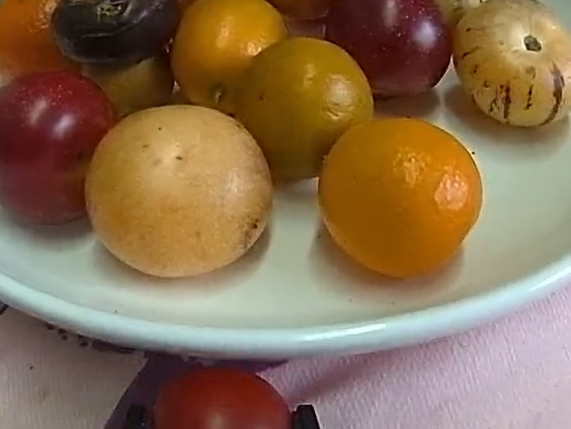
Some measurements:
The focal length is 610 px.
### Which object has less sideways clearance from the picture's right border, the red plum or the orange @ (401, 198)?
The orange.

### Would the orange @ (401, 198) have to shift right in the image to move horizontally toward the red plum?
No.

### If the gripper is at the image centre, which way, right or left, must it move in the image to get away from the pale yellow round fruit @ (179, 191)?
Right.

